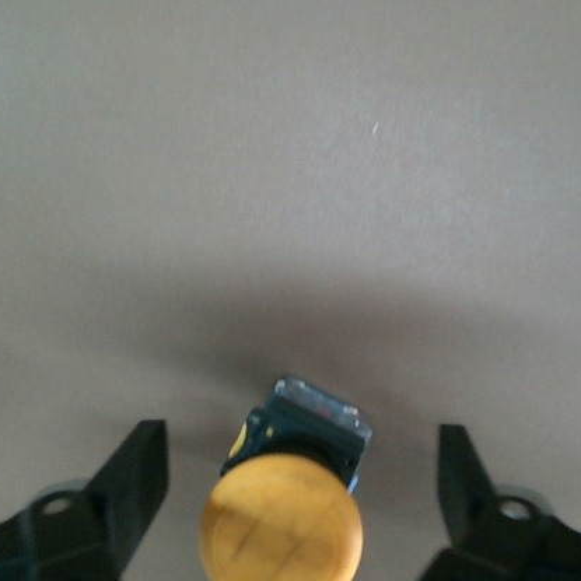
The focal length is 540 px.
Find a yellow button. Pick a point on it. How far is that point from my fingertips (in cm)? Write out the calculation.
Where the fingertips would meet: at (306, 444), depth: about 16.4 cm
Yellow button: at (280, 521), depth: about 12.3 cm
Forward = object depth - fingertip depth = 12.3 - 16.4 = -4.1 cm
Right of the fingertips: about -0.3 cm
Down from the fingertips: about 0.3 cm
Straight-line distance = sqrt(forward^2 + right^2 + down^2) = sqrt((-4.1)^2 + (-0.3)^2 + 0.3^2) = 4.1 cm
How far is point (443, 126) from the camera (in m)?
0.201
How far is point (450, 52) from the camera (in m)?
0.201
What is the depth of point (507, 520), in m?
0.105
